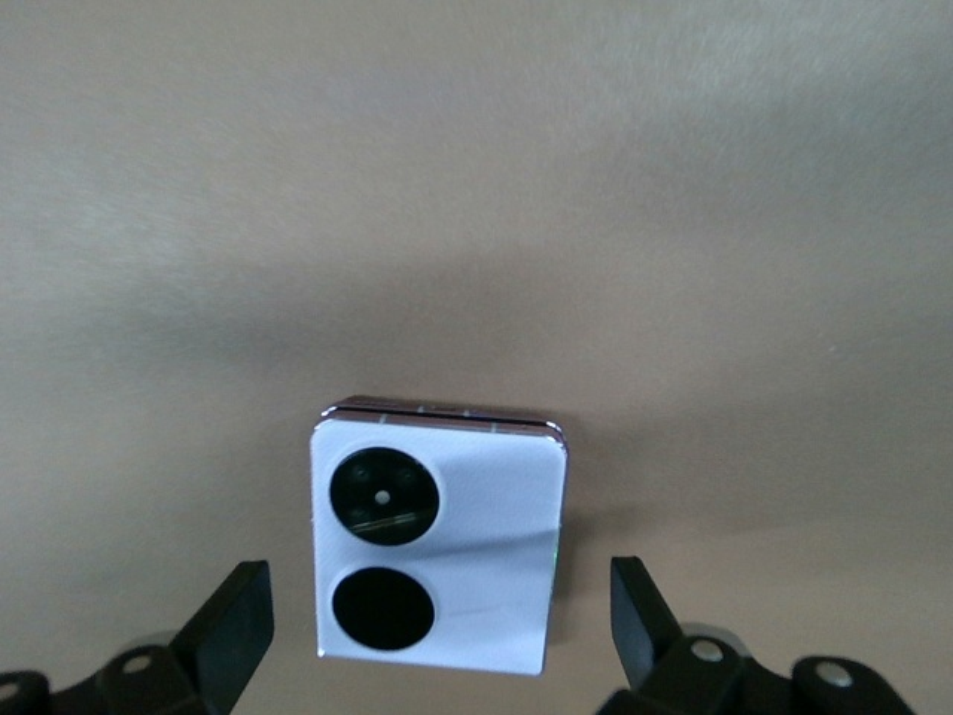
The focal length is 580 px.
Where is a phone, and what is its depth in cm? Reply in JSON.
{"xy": [438, 498], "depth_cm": 16.3}
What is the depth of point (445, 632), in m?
0.176
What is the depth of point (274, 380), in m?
0.175
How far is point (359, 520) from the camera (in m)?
0.165
